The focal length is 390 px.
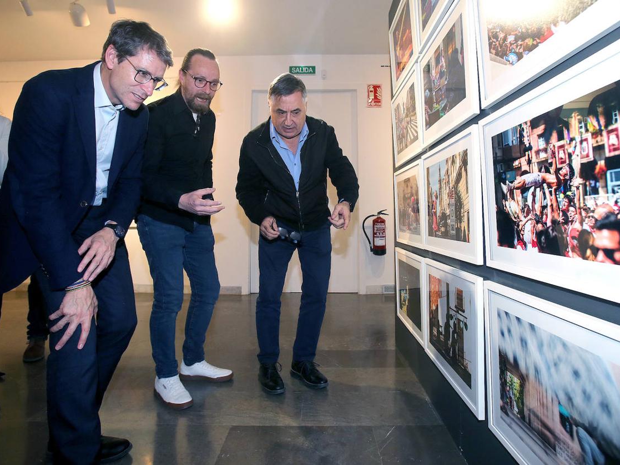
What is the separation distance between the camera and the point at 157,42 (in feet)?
4.14

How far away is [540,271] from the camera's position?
0.94 metres

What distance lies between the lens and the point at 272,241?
6.92 ft

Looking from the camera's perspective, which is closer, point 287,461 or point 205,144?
point 287,461

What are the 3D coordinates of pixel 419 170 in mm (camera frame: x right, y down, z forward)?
(541, -308, 1935)

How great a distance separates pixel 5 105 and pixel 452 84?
6.12 m

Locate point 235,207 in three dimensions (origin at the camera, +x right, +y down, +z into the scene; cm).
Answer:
(-95, -32, 497)

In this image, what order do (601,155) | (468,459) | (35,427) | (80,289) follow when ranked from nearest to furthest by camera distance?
1. (601,155)
2. (80,289)
3. (468,459)
4. (35,427)

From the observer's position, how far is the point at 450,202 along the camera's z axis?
1.53 metres

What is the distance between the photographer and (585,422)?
78cm

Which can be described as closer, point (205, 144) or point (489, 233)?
point (489, 233)

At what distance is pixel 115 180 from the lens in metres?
1.41

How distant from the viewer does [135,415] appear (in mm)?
1825

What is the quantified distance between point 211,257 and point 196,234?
0.54 feet

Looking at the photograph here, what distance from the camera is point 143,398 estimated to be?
200 cm

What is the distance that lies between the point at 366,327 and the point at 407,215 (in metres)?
1.42

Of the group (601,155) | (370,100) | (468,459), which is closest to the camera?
(601,155)

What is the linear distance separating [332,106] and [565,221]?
4474 millimetres

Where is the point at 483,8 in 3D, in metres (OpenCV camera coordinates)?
(0.51, -0.66, 1.17)

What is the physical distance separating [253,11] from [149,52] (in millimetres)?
3265

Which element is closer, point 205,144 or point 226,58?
point 205,144

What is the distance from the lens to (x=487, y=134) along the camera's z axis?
1.20 m

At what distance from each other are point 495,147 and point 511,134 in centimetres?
11
